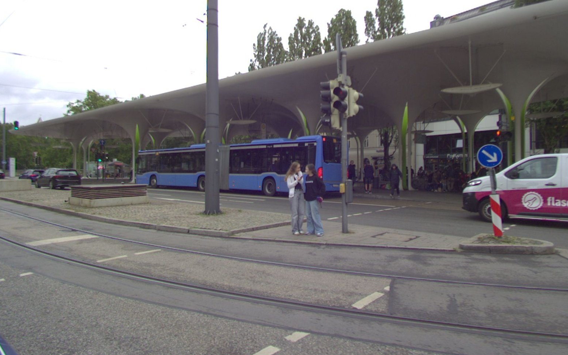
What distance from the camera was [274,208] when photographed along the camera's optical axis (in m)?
13.7

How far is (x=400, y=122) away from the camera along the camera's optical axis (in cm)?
2539

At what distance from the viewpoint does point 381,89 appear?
23417 mm

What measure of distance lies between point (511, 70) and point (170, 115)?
27.4 meters

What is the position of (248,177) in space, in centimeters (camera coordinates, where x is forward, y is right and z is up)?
(2048, -197, 3)

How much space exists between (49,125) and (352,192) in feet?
138

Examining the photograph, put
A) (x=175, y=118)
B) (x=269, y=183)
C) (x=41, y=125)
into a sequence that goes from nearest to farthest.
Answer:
1. (x=269, y=183)
2. (x=175, y=118)
3. (x=41, y=125)

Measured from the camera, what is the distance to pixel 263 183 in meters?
19.8

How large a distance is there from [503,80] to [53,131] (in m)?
47.1

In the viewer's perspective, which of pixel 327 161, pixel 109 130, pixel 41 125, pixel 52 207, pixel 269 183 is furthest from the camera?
pixel 109 130

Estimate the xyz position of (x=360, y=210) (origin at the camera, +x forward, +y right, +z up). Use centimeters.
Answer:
(1333, 278, -115)

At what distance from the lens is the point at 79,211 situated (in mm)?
12115

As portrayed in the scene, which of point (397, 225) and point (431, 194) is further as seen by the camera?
point (431, 194)

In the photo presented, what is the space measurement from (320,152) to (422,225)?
27.1 feet

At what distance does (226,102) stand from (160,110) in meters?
5.84

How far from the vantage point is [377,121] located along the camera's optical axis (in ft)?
137

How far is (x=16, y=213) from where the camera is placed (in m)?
12.8

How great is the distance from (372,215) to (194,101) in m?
18.4

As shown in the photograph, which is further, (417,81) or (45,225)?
(417,81)

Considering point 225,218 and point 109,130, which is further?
point 109,130

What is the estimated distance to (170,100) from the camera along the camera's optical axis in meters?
25.2

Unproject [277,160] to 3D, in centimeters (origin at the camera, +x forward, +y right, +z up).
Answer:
(2111, -36, 96)

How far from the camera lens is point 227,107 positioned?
2851cm
